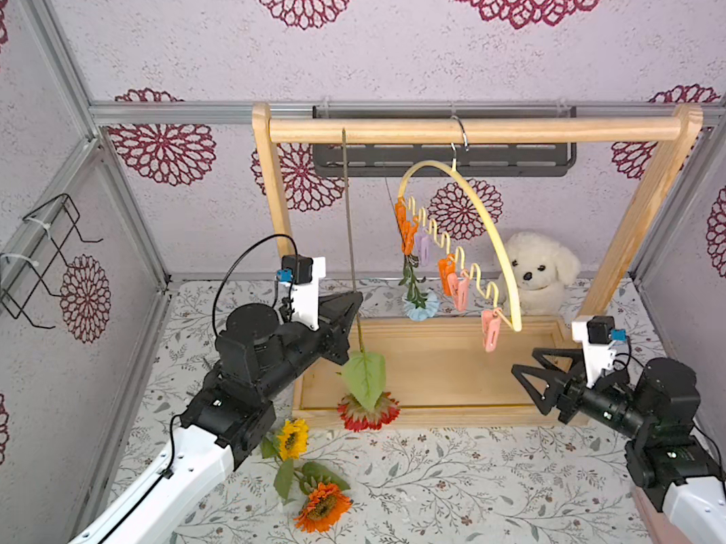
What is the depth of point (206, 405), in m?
0.556
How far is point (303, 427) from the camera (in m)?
0.945
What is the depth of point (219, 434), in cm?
52.7
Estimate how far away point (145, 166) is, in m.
1.050
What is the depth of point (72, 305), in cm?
93.8
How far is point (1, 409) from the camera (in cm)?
75.8
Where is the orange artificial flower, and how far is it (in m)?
(327, 503), 0.842 m
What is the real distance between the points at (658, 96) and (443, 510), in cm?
85.7
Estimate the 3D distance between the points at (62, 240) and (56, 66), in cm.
29.9
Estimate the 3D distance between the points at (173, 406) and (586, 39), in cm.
102.1
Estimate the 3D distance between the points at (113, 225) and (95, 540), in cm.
83.4
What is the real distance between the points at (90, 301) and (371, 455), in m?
0.622
